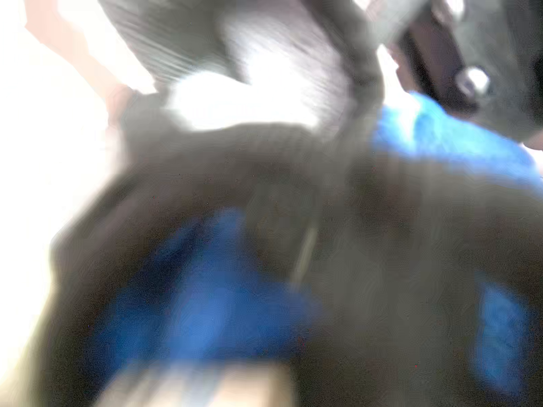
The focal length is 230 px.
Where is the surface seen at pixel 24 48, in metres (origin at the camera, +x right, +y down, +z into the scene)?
(-0.341, -0.203, 0.344)

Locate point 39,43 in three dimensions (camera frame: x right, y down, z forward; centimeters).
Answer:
(-32.9, -21.4, 35.0)

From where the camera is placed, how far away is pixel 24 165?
1.305ft

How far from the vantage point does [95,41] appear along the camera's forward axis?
382mm

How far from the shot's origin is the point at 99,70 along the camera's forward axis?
40.2cm

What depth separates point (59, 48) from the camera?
0.36 metres

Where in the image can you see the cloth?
(204,299)

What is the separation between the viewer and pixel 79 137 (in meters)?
0.42

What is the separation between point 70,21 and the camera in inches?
14.06

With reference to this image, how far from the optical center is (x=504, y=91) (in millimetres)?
58

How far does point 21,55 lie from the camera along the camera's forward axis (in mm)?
345
